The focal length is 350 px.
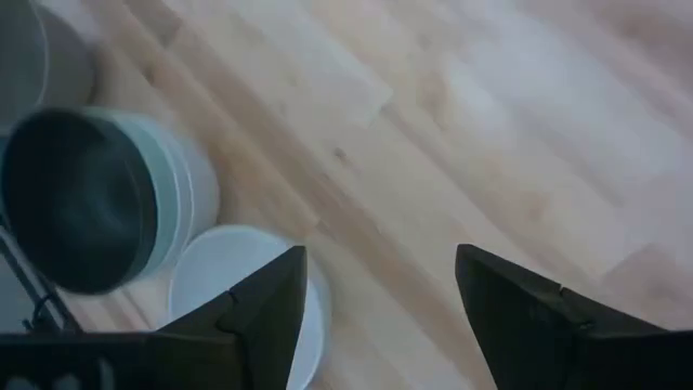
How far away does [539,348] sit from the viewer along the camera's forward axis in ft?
0.223

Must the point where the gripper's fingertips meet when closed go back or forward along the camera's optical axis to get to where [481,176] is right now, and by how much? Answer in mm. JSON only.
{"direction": "forward", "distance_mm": 172}

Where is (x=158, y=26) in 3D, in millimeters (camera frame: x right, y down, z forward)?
(-211, -190, 389)

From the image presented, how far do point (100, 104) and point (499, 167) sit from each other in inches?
18.06

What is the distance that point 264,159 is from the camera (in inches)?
13.78

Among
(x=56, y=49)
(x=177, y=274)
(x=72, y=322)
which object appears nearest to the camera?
(x=177, y=274)

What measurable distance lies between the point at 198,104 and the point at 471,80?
276 millimetres

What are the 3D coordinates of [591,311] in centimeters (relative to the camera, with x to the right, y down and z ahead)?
(4.5, 2.1, 6.4)

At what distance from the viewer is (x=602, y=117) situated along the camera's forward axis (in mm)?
250

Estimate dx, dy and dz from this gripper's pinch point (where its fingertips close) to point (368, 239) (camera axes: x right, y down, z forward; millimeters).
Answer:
(9, 20, 208)

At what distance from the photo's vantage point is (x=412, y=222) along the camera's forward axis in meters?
0.303

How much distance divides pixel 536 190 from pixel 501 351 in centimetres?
22.0

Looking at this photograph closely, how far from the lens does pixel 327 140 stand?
32.6 cm

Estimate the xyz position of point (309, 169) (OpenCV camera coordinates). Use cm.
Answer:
(-3.6, -2.6, 33.4)

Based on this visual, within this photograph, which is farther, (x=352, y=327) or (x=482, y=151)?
(x=352, y=327)

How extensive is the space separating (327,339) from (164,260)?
0.166 meters

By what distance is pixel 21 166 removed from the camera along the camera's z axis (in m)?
0.288

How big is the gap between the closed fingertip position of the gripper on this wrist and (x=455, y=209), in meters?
0.197

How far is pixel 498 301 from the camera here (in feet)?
0.269

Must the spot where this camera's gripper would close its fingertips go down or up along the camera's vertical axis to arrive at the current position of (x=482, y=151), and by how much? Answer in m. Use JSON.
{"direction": "up", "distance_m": 0.055}

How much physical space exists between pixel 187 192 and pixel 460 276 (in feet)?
0.868

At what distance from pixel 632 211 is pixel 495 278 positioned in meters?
0.235

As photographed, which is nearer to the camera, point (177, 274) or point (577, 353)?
point (577, 353)

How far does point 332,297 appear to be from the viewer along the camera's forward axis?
1.093ft

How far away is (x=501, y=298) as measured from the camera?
80 mm

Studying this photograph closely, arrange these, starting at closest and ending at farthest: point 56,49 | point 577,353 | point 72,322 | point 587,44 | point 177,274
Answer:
1. point 577,353
2. point 587,44
3. point 177,274
4. point 56,49
5. point 72,322
